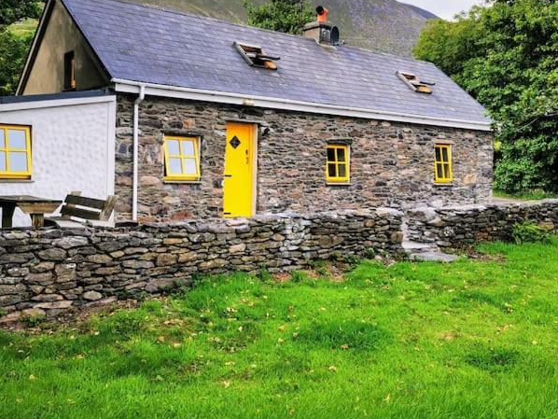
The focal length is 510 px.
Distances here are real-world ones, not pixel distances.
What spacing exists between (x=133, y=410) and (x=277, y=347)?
178 centimetres

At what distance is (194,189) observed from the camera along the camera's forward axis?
11998mm

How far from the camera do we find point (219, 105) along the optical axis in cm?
1213

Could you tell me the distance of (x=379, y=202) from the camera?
15302mm

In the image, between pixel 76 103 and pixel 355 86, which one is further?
pixel 355 86

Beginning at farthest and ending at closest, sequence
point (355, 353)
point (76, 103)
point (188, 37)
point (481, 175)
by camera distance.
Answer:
point (481, 175), point (188, 37), point (76, 103), point (355, 353)

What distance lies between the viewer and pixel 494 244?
433 inches

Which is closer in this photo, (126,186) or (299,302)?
(299,302)

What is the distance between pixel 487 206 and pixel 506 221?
29.1 inches

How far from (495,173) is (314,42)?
490 inches

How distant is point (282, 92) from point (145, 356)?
966cm

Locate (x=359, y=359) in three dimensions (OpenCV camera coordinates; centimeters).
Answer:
(79, 146, 500)

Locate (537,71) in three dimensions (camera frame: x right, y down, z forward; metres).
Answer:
(11.31, -6.04, 21.59)

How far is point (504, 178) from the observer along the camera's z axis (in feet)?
80.3

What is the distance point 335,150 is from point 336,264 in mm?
6186

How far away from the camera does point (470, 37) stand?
29368 millimetres

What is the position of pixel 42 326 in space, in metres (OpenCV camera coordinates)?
(-2.65, 1.30, 5.83)

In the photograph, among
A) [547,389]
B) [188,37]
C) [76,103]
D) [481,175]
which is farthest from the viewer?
[481,175]

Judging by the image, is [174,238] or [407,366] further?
[174,238]

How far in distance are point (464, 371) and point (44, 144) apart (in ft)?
28.6

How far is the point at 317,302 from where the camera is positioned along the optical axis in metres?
6.81

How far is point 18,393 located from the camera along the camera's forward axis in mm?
4051

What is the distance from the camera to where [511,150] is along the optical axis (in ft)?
79.9
